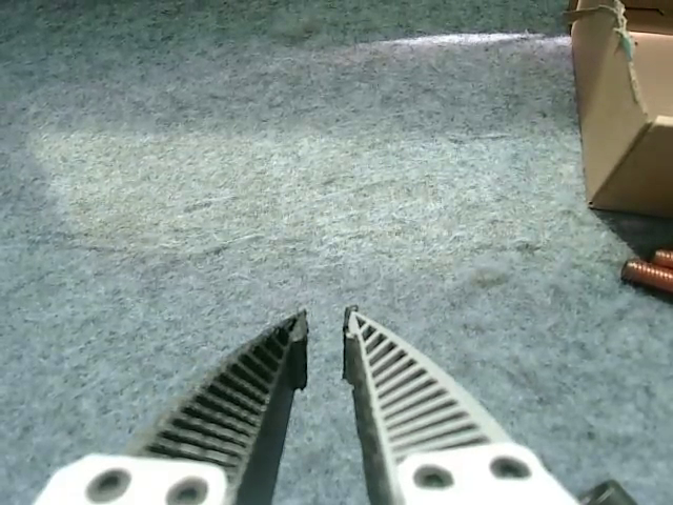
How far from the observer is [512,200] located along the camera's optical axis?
0.21 m

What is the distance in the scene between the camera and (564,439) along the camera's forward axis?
161mm

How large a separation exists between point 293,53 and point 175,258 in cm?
14.1

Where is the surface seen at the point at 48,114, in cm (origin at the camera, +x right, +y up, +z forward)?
(-15.4, 7.4, 25.4)

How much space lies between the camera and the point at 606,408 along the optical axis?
0.17 m

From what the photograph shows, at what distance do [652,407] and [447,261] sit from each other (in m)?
0.09

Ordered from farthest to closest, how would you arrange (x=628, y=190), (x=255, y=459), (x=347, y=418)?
1. (x=628, y=190)
2. (x=347, y=418)
3. (x=255, y=459)

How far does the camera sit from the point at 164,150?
0.777 ft

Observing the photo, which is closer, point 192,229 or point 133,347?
point 133,347

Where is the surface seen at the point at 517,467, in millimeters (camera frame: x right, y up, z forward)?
(29, -35, 77)

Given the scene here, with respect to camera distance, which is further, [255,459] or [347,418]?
[347,418]

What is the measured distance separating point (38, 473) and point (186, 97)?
7.34 inches

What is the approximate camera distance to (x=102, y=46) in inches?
11.09

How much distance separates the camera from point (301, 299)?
0.19m

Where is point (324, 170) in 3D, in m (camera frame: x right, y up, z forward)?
(-0.006, 0.039, 0.225)

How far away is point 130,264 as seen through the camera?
0.20 meters

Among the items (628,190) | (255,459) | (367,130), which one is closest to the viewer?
(255,459)

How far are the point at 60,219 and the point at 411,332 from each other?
0.544ft

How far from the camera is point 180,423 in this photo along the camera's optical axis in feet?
0.29

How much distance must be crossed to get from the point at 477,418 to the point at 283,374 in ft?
0.14

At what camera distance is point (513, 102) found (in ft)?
0.80

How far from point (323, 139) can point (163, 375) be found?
0.13 m

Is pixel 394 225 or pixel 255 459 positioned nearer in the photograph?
pixel 255 459
